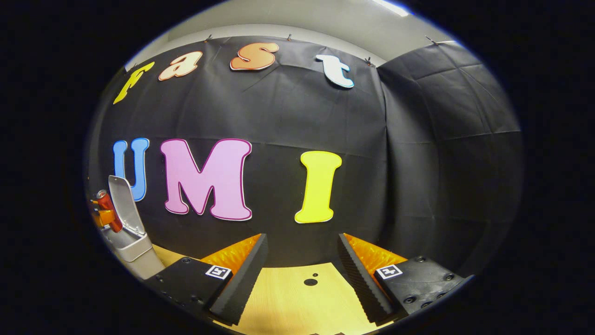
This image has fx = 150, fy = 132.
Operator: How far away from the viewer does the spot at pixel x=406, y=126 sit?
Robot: approximately 61.8 cm
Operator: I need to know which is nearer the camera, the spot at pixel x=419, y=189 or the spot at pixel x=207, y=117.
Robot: the spot at pixel x=207, y=117
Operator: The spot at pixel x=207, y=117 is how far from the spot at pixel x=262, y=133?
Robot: approximately 21.9 cm
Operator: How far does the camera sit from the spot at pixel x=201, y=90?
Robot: approximately 40.7 cm
